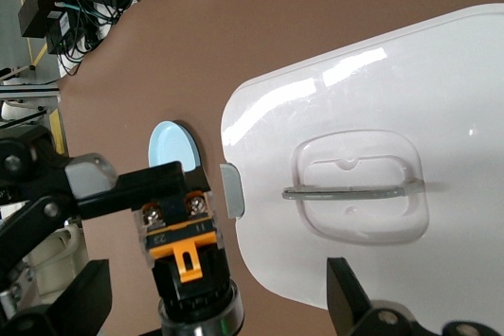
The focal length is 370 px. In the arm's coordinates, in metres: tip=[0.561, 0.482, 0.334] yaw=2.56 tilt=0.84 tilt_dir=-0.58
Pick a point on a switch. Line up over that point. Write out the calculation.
Switch: at (185, 268)
Where the gripper would land: (395, 189)
Gap right in the image ≈ -0.019 m
Gap up in the image ≈ -0.006 m
Image right, in the arm's axes = (cos(yaw), sin(yaw)) = (cos(2.56), sin(2.56)) = (-0.836, 0.549)
Image up, in the arm's axes = (-sin(yaw), cos(yaw)) = (-0.549, -0.836)
Move = gap right × image right + gap up × image up = -0.019 × (-0.836, 0.549) + (-0.006) × (-0.549, -0.836) = (0.019, -0.005) m
New position = tip + move = (0.561, 0.482) + (0.019, -0.005) = (0.580, 0.477) m
Distance to move = √(0.019² + (-0.005)²) = 0.01965 m
Lined up before moving (within 0.02 m)? 0.01965 < 0.02, so yes
